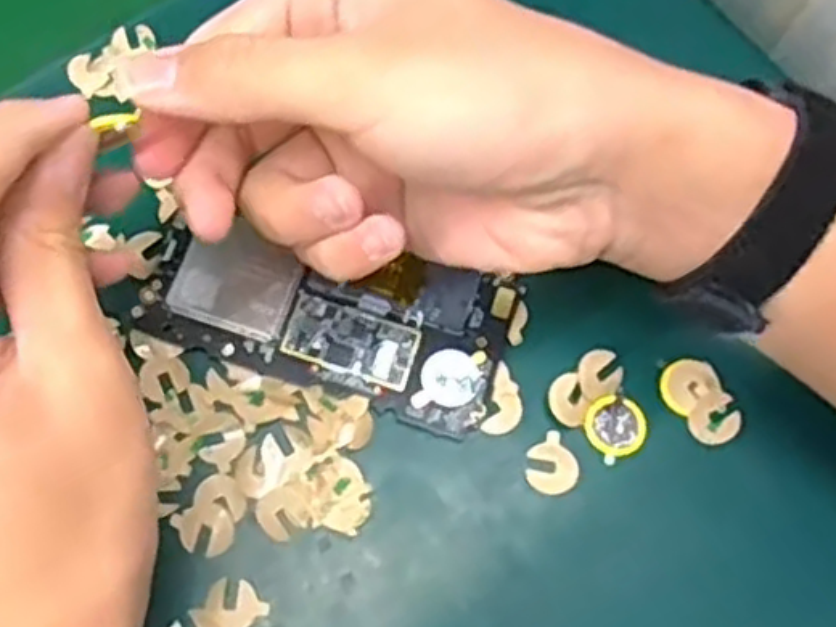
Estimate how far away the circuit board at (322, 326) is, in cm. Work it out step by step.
Endpoints: (162, 255), (498, 365)
True size ~ 12.3 cm
Apparent size = sqrt((498 - 162)**2 + (365 - 255)**2) = 354 px
Focal length ~ 990 px
Distance from the camera = focal length * true size / apparent size = 990 * 12.3 / 354 = 34.4 cm
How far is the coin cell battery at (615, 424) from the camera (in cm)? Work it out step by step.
Endpoints: (614, 394), (614, 461)
True size ~ 2.3 cm
Apparent size = 461 - 394 = 67 px
Distance from the camera = focal length * true size / apparent size = 990 * 2.3 / 67 = 34.0 cm
